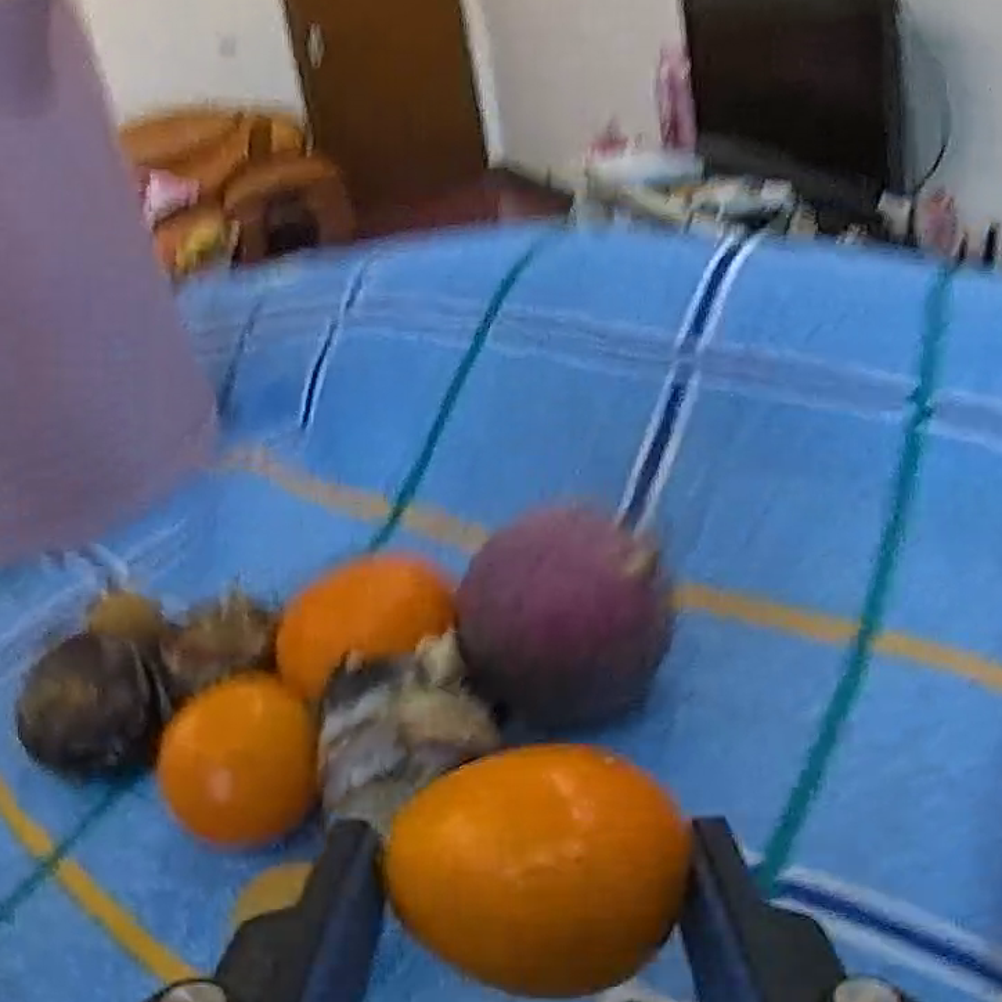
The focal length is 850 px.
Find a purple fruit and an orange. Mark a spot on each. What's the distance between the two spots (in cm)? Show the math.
Purple fruit: at (566, 601), depth ≈ 17.6 cm
Orange: at (536, 869), depth ≈ 9.9 cm
Difference across the image ≈ 3.6 cm
Depth difference = 17.6 - 9.9 = 7.7 cm
Total distance = sqrt(difference across the image^2 + depth difference^2) = sqrt(3.6^2 + 7.7^2) = 8.5 cm
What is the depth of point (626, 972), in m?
0.103
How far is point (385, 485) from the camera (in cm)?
29.2
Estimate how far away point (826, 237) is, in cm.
139.6
